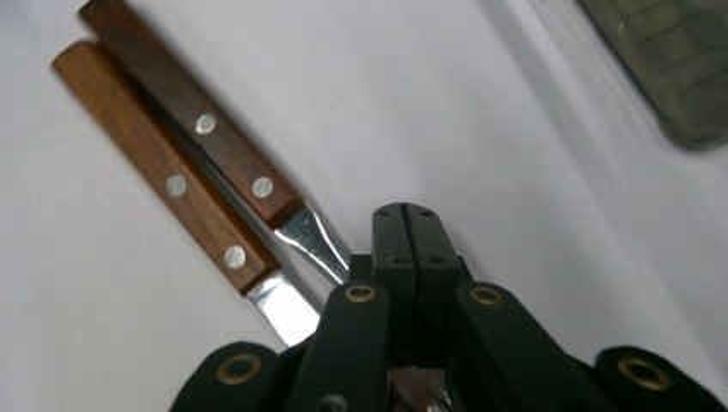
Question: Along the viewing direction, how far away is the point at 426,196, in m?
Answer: 0.114 metres.

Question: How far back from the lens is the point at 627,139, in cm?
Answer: 11.8 centimetres.

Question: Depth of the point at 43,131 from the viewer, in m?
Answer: 0.120 metres.

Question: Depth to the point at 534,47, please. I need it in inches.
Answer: 4.9 inches.

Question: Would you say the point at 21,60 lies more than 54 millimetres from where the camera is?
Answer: Yes.

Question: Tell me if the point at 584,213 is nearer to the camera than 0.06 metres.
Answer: No.

